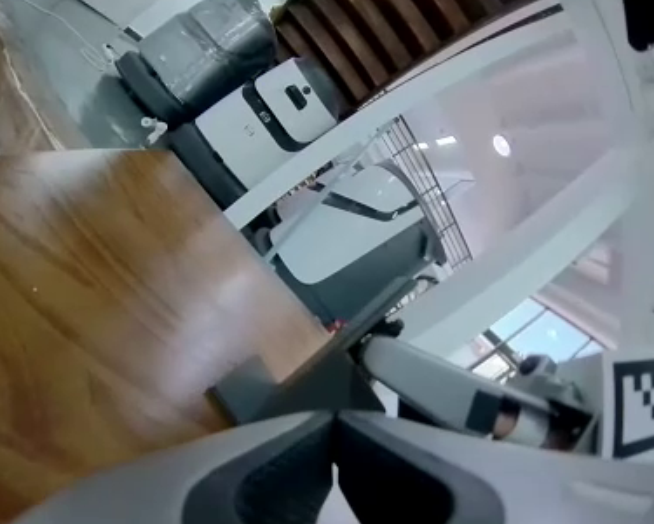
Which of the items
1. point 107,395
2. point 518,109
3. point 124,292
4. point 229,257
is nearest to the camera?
point 107,395

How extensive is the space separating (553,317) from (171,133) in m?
8.636

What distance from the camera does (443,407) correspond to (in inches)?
4.56

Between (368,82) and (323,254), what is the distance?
1.870 metres

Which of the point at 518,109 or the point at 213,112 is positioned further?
the point at 518,109

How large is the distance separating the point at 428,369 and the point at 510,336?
815.7 cm

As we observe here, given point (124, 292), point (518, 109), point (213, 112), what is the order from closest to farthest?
point (124, 292), point (213, 112), point (518, 109)

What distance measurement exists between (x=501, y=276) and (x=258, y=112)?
5.170 ft

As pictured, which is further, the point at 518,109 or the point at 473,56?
the point at 518,109

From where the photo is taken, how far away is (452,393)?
0.387 feet

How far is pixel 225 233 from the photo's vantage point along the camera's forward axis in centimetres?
38.5

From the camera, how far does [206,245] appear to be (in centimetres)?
30.5

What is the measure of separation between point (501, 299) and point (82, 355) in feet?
4.198

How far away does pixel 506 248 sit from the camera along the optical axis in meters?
1.104

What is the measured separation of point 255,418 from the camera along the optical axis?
0.544 ft

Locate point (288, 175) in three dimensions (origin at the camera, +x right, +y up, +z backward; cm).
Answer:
(-14.9, 34.0, -100.6)

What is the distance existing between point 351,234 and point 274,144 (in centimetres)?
76.6

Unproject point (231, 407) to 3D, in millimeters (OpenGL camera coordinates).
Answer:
(-67, -101, -161)

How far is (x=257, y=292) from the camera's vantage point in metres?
0.354

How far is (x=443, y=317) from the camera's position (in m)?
1.030

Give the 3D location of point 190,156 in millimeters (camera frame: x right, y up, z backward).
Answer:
(-834, 662, -1476)

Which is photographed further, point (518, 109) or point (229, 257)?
point (518, 109)

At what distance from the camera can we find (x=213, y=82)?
156.2cm
